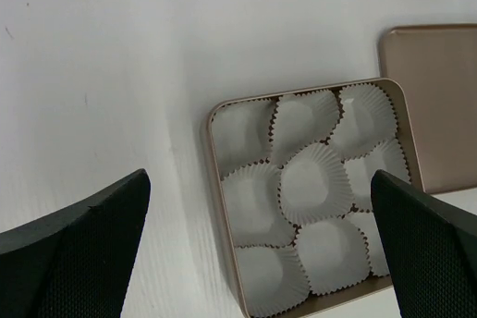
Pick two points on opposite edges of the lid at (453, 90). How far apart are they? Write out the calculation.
Real span ≈ 18.6 cm
Edge pixels: (444, 25), (468, 187)
Apparent span = sqrt((468 - 444)^2 + (187 - 25)^2) = 164 px
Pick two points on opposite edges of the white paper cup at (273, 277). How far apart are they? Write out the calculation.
Real span ≈ 5.5 cm
Edge pixels: (267, 248), (280, 312)
Apparent span = sqrt((280 - 267)^2 + (312 - 248)^2) = 65 px
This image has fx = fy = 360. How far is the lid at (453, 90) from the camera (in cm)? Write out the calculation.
Distance from the camera = focal length * real span / apparent span = 360 * 18.6 / 164 = 40.8 cm
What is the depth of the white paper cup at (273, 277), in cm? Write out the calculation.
Distance from the camera = focal length * real span / apparent span = 360 * 5.5 / 65 = 30.5 cm
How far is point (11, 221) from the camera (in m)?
0.28
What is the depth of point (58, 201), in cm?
29.3
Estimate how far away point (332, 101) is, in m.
0.34
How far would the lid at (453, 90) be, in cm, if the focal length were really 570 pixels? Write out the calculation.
Distance from the camera = focal length * real span / apparent span = 570 * 18.6 / 164 = 64.6 cm
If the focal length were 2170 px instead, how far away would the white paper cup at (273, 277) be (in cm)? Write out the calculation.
Distance from the camera = focal length * real span / apparent span = 2170 * 5.5 / 65 = 183.6 cm
